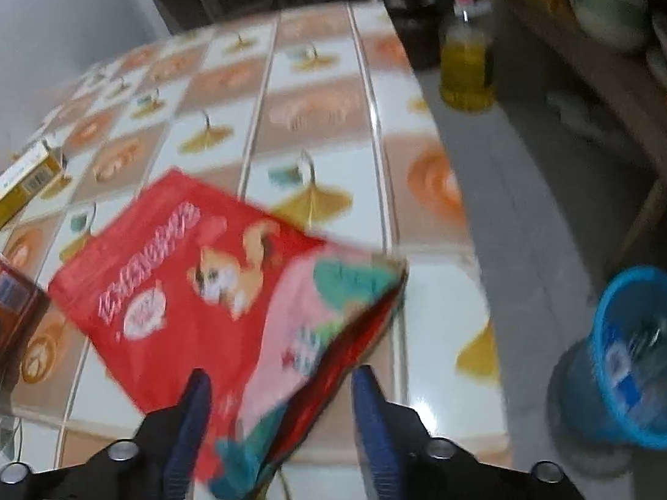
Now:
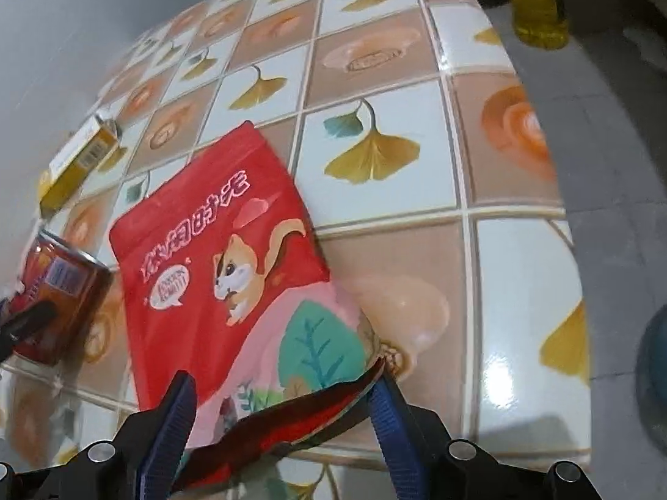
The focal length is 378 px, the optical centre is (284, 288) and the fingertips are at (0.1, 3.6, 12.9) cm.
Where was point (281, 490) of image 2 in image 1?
[234, 493]
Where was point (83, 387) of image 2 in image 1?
[24, 407]
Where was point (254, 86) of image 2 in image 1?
[202, 133]
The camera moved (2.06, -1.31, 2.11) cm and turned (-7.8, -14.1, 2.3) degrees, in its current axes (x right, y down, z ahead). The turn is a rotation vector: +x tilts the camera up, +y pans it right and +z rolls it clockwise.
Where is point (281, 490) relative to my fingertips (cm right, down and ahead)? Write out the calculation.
Match in image 1: (234, 493)
Lens distortion: noticeable, but triangulation still works here
Corrected for the turn = (234, 493) rotated by (7.8, 14.1, -2.3) degrees = (335, 430)
Disparity in y = 430 - 490 = -60 px
Pixels from centre = 430 - 288 = 142 px
Depth = (focal length × move down - pixels from centre × move ahead) / disparity = (378 × (-1.31) - 142 × 2.11) / (-60) = (-495.18 - 299.62) / (-60) = -794.8 / (-60) = 13.2 cm
Right of the camera ≈ -0.1 cm
Down from the camera ≈ 7.9 cm
Offset = (right, down, depth) - fingertips = (-0.1, 7.9, 13.2) - (0.1, 3.6, 12.9) = (-0.2, 4.3, 0.3) cm
Is that point where the fingertips would close? no
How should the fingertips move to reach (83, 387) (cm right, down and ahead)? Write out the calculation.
Match in image 1: (24, 407)
Lens distortion: too large to triangulate
Estimated depth ≈ 24.0 cm
Right of the camera ≈ -14.7 cm
Down from the camera ≈ 7.3 cm
Offset = (right, down, depth) - fingertips = (-14.7, 7.3, 24.0) - (0.1, 3.6, 12.9) = (-14.8, 3.7, 11.1) cm
Is that point where the fingertips would close? no
